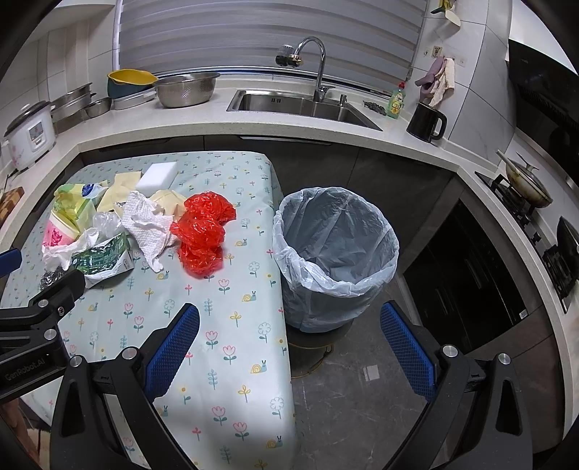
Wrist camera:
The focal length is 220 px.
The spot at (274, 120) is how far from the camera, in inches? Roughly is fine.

Its depth is about 23 inches.

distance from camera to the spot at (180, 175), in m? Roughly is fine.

Its depth is about 0.46 metres.

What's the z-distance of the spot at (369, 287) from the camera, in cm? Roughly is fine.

Estimated at 33 centimetres.

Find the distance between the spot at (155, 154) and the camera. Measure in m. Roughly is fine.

I'd say 0.53 metres.

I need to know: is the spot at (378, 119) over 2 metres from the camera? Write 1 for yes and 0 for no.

0

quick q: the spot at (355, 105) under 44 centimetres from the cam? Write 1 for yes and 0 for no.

0

